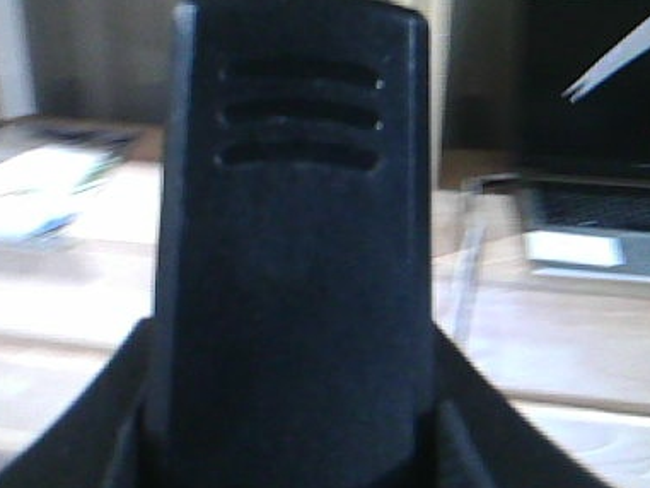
The scene depth at the spot at 53,384 is 0.900 meters.
The scene depth at the spot at 500,209 is 0.966 meters.
The scene depth at the spot at 606,128 is 1.021 meters.
